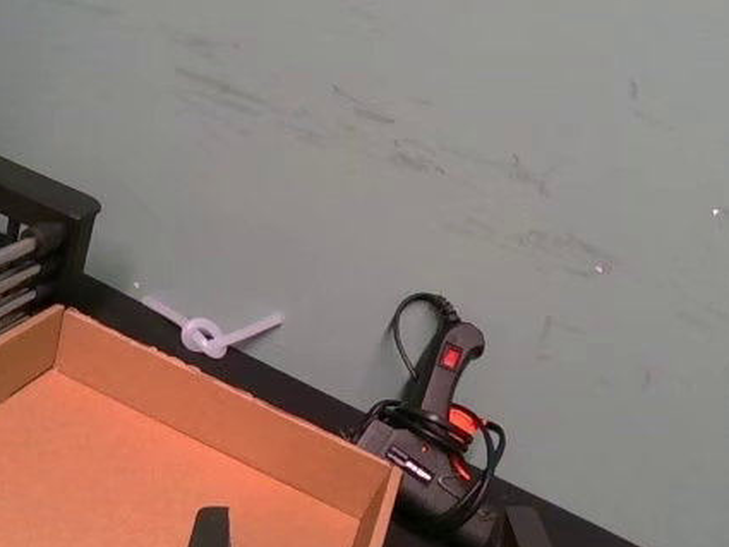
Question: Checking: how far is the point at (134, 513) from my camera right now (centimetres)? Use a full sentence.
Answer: From where the picture was taken, the point at (134, 513) is about 30.1 centimetres away.

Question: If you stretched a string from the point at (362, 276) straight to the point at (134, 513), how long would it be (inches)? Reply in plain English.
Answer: Straight-line distance, the point at (362, 276) to the point at (134, 513): 7.5 inches.

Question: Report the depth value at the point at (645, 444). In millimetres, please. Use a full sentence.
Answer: Measured from the camera, the point at (645, 444) is 395 millimetres away.

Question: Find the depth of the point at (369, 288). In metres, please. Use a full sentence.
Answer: The camera sees the point at (369, 288) at a depth of 0.417 metres.

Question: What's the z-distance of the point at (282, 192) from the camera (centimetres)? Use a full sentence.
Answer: The range from the camera to the point at (282, 192) is 41.5 centimetres.

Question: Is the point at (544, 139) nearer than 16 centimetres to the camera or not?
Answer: No

